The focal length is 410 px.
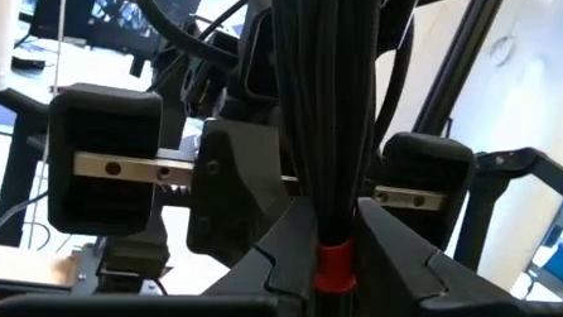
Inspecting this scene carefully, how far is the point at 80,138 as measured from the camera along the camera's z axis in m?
0.165

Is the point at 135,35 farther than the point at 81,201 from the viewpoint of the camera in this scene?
Yes

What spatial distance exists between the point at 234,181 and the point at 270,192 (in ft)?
0.059

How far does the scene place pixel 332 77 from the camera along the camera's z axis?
0.327ft

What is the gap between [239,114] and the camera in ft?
0.791

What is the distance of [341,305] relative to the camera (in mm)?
104

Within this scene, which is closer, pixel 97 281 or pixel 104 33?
pixel 97 281

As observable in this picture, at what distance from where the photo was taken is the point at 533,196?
306.4 cm

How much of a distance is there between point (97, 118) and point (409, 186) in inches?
5.74

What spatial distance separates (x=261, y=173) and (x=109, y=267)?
0.477 m

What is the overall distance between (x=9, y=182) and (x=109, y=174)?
3.297 feet

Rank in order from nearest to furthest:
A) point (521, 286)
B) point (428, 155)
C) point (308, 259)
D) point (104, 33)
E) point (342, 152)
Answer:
1. point (308, 259)
2. point (342, 152)
3. point (428, 155)
4. point (104, 33)
5. point (521, 286)

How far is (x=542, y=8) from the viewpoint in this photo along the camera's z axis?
2.916 meters

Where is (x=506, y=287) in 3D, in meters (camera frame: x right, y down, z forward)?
(1.841, 1.052, 3.305)

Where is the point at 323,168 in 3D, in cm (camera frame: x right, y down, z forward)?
(1.1, 0.2, 10.3)

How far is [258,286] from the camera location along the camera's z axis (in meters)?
0.062

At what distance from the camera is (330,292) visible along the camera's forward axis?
0.102 m

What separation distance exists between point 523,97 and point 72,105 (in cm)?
355.1

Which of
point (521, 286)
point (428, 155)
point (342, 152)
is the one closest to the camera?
point (342, 152)

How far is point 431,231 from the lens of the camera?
8.24 inches

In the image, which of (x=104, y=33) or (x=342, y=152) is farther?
(x=104, y=33)

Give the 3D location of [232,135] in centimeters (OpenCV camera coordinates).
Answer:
(-2.1, -1.0, 17.6)

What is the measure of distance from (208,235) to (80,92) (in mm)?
78
